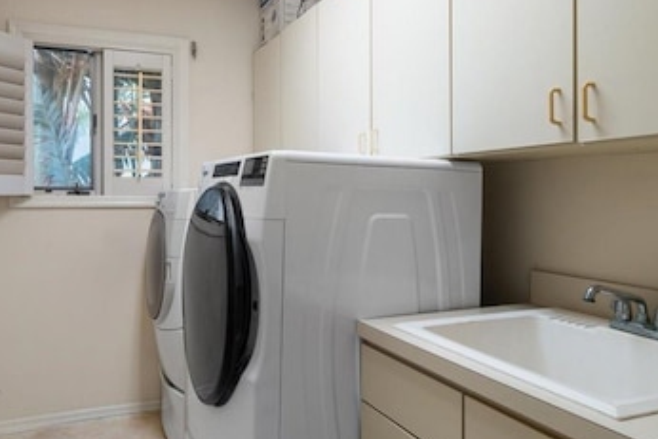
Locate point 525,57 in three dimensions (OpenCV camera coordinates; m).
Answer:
(0.51, -0.43, 1.40)

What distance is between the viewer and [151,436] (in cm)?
283

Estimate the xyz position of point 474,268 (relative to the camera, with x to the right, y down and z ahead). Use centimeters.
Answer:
(47, 16, 176)

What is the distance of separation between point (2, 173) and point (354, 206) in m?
2.09

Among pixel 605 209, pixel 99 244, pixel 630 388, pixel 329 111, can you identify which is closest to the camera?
pixel 630 388

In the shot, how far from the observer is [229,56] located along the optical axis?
331 centimetres

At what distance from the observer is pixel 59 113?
2.95 meters

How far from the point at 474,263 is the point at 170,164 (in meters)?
2.14

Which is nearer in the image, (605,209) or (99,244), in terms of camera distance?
(605,209)

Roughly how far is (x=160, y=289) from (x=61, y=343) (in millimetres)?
864

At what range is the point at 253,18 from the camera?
132 inches

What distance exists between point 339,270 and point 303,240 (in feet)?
0.49

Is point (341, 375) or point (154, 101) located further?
point (154, 101)

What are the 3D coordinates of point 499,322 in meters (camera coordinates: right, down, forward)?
(0.49, 0.30, 1.60)

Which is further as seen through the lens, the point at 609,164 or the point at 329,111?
the point at 329,111

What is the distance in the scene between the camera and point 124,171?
3.08 m

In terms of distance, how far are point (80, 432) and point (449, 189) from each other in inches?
98.1

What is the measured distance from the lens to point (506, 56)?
145 cm

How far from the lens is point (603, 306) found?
5.39ft

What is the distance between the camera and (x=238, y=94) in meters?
3.34

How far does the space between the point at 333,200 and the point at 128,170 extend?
2.08m

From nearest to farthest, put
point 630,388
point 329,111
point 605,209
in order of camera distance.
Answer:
point 630,388
point 605,209
point 329,111

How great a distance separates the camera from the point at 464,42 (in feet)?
5.18
